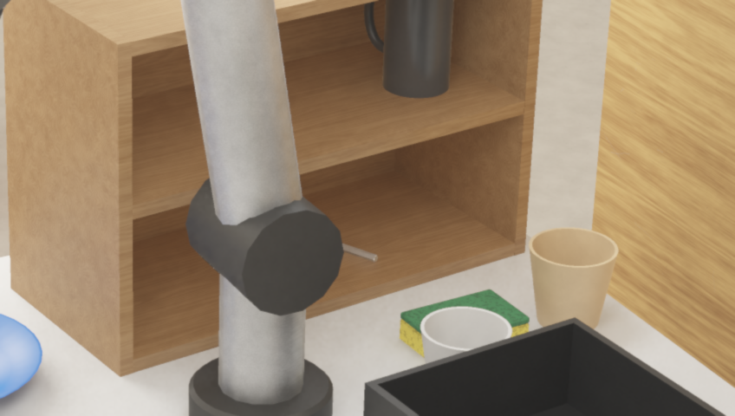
What's the camera's distance to the cup at <571, 274>, in m? 2.33 m
What's the camera depth reading for the spot at pixel <16, 217>, in m? 2.37 m
Camera-wise, the spot at pixel <413, 386> or the spot at pixel <462, 209>, which is closer? the spot at pixel <413, 386>
Looking at this photo, what's the depth of the spot at pixel <581, 386>, in m? 2.23 m
distance from camera to the spot at pixel <94, 213>, in m? 2.24 m
What's the camera depth reading for the spot at pixel <50, 329>, in m? 2.34 m
depth of the spot at pixel <504, 83>
(in m) 2.46 m
